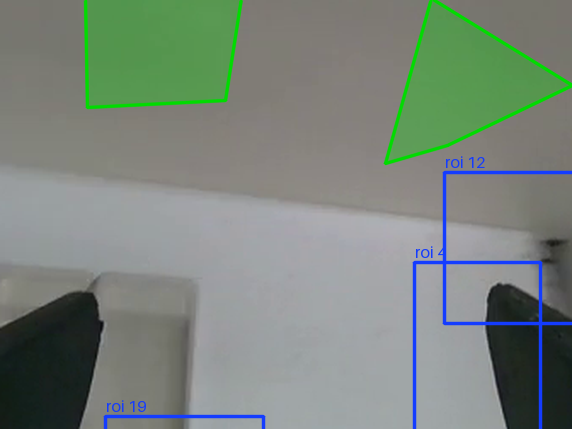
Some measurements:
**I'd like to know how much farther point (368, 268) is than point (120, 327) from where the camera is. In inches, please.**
3.7 inches

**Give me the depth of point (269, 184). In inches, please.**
25.8 inches

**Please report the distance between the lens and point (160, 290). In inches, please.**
23.4 inches

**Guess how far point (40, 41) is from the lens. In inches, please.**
20.1 inches

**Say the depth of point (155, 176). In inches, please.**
25.2 inches

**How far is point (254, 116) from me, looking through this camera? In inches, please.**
22.7 inches

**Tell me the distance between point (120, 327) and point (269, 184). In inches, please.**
7.7 inches

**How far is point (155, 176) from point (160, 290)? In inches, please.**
4.5 inches

